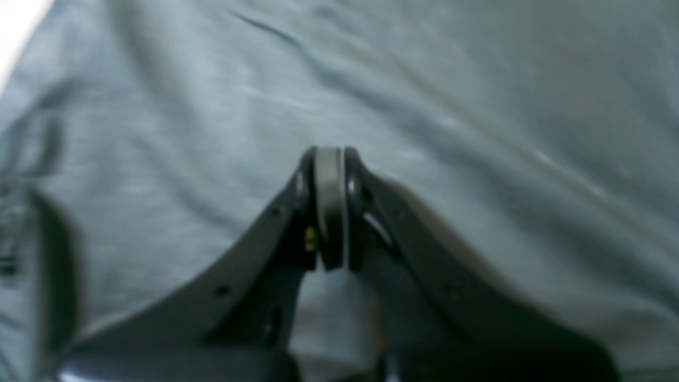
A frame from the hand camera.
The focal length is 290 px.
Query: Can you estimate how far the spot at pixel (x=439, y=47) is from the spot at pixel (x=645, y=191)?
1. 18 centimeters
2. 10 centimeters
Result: 2.
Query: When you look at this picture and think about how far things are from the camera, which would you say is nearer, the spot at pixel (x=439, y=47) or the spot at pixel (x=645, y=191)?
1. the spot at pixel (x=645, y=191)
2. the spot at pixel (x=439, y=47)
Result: 1.
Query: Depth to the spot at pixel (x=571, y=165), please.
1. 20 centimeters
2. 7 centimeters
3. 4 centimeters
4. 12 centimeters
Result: 4.
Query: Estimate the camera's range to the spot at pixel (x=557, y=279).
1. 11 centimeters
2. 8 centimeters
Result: 1.
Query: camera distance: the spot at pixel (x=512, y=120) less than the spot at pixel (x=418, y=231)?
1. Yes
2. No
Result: 2.
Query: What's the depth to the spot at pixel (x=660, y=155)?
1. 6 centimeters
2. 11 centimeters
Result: 2.
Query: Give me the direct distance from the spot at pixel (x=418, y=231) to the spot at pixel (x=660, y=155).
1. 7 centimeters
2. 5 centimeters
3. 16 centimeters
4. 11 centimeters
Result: 4.
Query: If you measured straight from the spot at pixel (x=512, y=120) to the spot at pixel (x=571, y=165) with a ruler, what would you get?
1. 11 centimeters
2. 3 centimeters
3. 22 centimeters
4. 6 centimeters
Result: 2.
